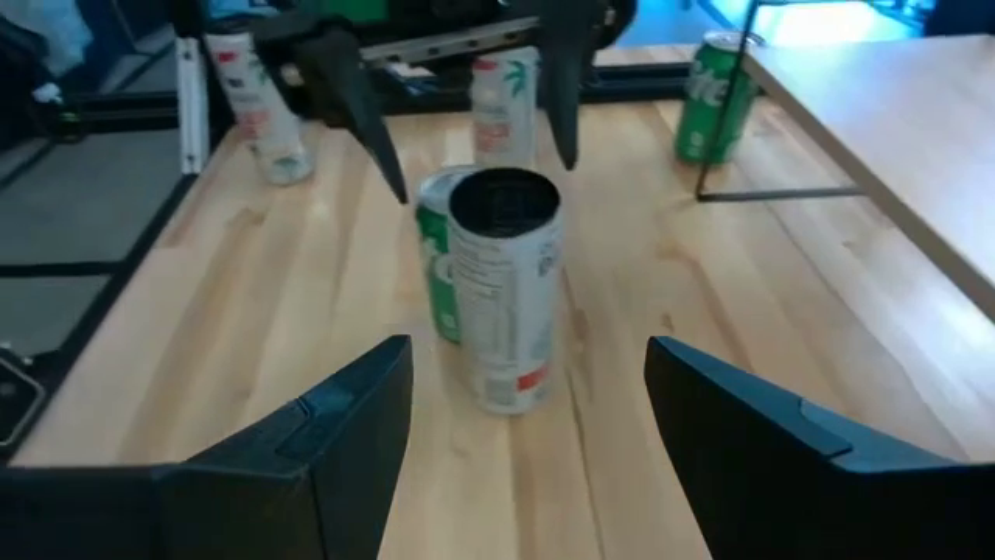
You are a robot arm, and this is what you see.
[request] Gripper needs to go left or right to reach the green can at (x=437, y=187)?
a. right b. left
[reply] b
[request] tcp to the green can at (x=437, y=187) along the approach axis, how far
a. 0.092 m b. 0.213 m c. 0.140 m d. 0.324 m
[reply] b
